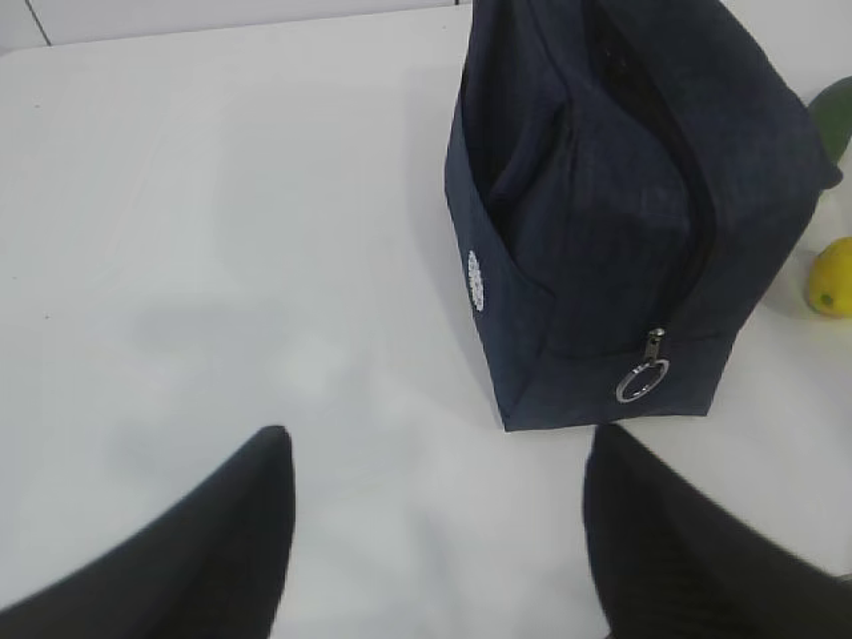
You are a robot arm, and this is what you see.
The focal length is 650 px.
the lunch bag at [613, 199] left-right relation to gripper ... Right
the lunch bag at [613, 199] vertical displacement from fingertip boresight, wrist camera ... Up 0.8 inches
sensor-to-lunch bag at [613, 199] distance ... 9.7 inches
